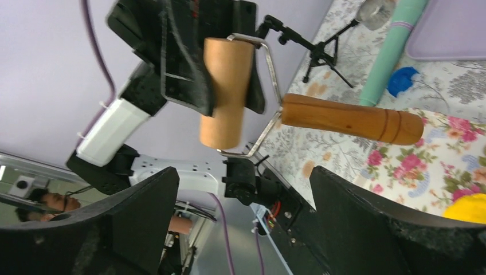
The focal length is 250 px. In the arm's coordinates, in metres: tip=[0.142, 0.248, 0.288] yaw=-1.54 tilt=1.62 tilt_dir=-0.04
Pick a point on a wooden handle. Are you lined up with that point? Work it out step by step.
Wooden handle: pixel (228, 54)
Where the gripper would land if lowered vertically: (484, 257)
Error right in the image: about 0.017 m (measured parallel to the ground, though from here the point appears left of the landing spot)
Error up in the image: about 0.094 m
Image right, in the arm's axes = (cos(yaw), sin(yaw)) = (cos(-1.54), sin(-1.54)) = (0.031, -1.000)
Image up, in the arm's axes = (-sin(yaw), cos(yaw)) = (1.000, 0.031)
Move = error right * image right + error up * image up = 0.017 * (0.031, -1.000) + 0.094 * (1.000, 0.031) = (0.095, -0.014) m
Target = tip + move = (0.142, 0.248) + (0.095, -0.014) = (0.237, 0.234) m
Distance to move = sqrt(0.095^2 + (-0.014)^2) = 0.096 m
Lined up (within 0.02 m)? 0.096 >= 0.02, so no
